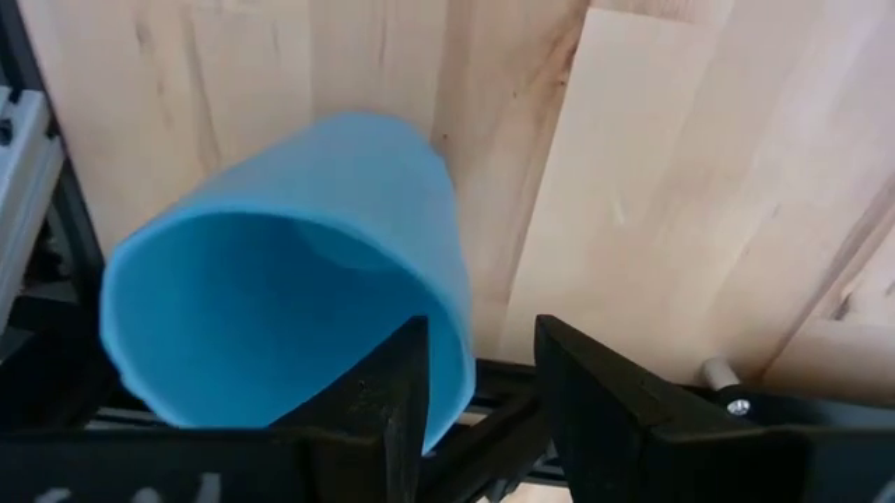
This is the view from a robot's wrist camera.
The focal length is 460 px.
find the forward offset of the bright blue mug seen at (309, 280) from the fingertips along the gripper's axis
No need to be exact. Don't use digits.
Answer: sixty-eight millimetres
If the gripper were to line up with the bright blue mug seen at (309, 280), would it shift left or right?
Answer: left
